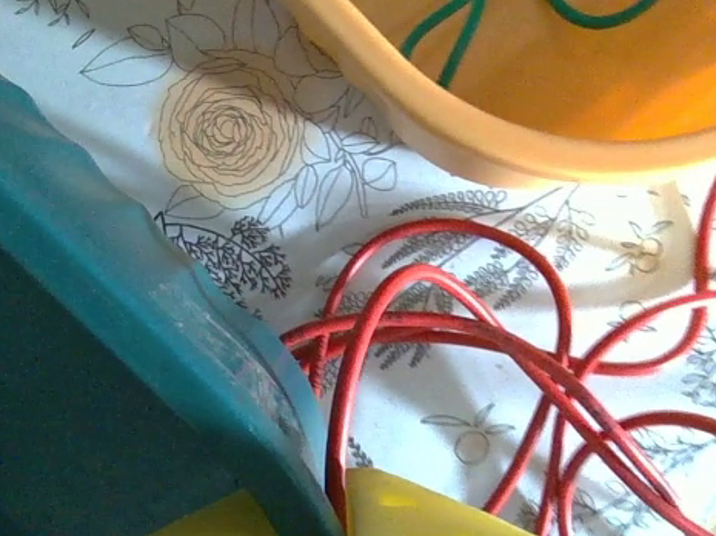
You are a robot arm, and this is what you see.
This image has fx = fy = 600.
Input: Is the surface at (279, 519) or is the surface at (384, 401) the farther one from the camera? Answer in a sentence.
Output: In terms of distance to the camera, between the surface at (279, 519) and the surface at (384, 401) the larger belongs to the surface at (384, 401).
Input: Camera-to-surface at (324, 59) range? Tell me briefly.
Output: The camera depth at the surface at (324, 59) is 0.158 meters.
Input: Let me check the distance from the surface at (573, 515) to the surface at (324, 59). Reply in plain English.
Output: Straight-line distance, the surface at (573, 515) to the surface at (324, 59): 0.131 meters.
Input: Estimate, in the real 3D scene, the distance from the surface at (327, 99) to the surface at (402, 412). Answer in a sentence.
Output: Between the surface at (327, 99) and the surface at (402, 412), the distance is 0.083 meters.
